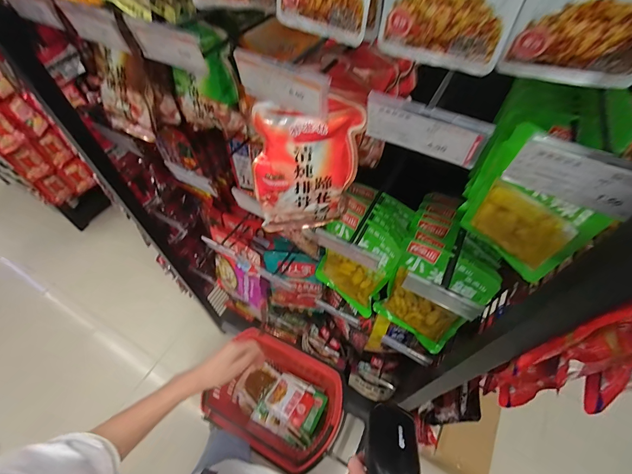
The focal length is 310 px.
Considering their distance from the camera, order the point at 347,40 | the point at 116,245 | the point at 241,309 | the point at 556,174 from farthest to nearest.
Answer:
the point at 116,245
the point at 241,309
the point at 347,40
the point at 556,174

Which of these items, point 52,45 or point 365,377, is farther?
point 365,377

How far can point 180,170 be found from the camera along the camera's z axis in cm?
54.9

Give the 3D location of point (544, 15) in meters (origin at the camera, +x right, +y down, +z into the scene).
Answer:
(0.182, -0.177, 0.246)

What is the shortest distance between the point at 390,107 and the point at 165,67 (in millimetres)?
502

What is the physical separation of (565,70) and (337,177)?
253 millimetres

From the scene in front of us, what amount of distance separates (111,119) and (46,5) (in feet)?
0.756

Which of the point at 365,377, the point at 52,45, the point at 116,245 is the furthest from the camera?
the point at 116,245

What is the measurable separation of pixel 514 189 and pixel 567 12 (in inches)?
6.14

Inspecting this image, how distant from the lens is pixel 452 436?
1.096 metres

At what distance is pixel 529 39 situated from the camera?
26.0cm

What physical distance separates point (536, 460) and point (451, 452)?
1.263 ft

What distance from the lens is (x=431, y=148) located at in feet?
0.887

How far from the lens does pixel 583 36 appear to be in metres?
0.247

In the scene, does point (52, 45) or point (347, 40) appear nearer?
point (347, 40)

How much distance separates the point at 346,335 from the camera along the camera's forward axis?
85.5 cm

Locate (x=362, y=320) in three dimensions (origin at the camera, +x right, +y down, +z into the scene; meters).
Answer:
(0.111, 0.201, 0.746)

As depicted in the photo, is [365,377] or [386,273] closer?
[386,273]

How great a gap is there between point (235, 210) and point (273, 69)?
64.0 centimetres

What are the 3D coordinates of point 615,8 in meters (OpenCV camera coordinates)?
(0.223, -0.170, 0.229)

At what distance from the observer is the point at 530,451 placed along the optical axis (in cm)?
119.2

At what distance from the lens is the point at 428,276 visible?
534mm

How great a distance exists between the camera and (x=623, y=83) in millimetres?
266
